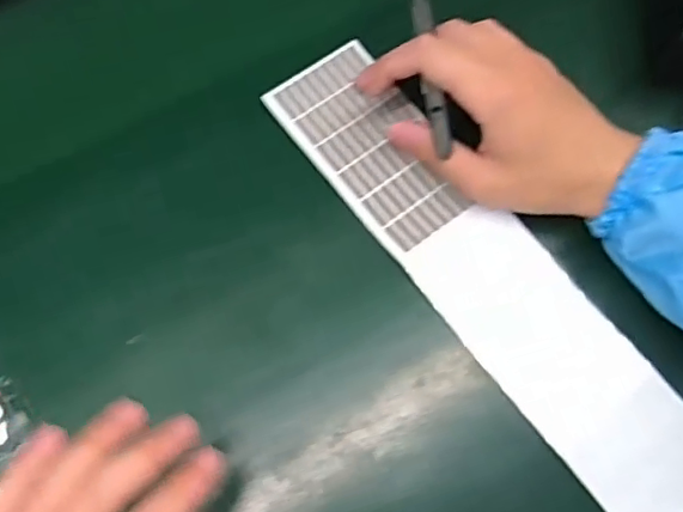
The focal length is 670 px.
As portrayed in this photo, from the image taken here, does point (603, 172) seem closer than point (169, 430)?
No

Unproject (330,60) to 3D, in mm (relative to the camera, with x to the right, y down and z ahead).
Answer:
(-7, -119, 418)

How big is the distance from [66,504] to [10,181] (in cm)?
22.0

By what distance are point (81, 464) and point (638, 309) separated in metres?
0.289

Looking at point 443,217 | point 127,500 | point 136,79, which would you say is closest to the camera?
point 127,500

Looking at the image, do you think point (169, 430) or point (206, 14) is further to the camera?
point (206, 14)

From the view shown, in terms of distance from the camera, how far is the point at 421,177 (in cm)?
39.3

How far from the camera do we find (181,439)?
0.849 ft

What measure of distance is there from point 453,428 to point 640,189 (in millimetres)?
152

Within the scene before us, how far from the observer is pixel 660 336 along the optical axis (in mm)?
358

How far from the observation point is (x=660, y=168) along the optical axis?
1.131ft

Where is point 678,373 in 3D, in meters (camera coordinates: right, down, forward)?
(0.178, 0.062, 0.352)

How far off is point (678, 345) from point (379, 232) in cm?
17.1

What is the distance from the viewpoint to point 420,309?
0.361 meters

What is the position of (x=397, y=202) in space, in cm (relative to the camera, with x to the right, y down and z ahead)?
(3.2, -3.0, 38.8)

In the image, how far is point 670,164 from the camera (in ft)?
1.125

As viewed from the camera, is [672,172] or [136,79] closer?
[672,172]

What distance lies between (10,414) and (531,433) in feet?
0.873

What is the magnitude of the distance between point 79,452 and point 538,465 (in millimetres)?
218

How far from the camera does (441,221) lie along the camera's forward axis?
0.383m

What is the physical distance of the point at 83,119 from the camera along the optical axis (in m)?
0.408

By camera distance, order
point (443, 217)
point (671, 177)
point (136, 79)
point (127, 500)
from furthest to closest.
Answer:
point (136, 79)
point (443, 217)
point (671, 177)
point (127, 500)

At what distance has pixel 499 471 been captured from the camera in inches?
13.06
